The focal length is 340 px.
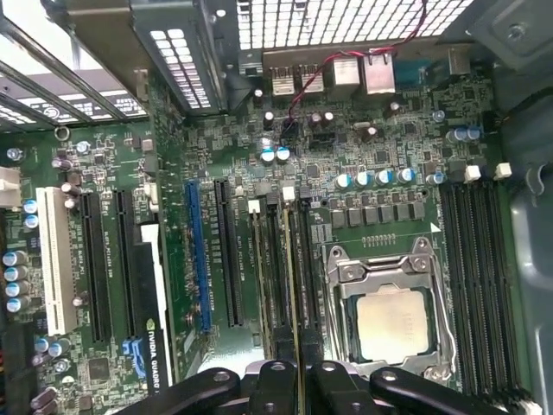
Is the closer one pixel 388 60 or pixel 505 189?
pixel 388 60

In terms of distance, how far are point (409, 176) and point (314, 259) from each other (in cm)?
7.9

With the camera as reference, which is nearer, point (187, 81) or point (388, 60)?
point (187, 81)

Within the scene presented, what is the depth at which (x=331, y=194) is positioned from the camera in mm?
219

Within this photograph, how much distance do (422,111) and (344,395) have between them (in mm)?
191

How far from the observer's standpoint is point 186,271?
171 millimetres

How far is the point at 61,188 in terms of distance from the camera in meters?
0.199

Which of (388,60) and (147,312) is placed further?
(388,60)

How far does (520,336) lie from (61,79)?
30.1cm

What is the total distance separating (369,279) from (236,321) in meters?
0.086

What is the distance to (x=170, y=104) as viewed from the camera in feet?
0.567

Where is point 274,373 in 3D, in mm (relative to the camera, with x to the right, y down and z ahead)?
(-1, 54, 114)

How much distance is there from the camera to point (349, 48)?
0.188 meters

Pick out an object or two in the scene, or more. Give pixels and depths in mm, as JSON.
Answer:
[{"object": "processor socket", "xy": [389, 316], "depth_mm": 211}]

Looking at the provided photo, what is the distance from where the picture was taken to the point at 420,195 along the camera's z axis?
221 mm

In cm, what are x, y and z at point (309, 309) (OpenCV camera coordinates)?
(2.1, 6.1, 21.3)

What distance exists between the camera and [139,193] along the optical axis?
213 millimetres

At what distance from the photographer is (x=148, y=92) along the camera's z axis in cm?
14.8
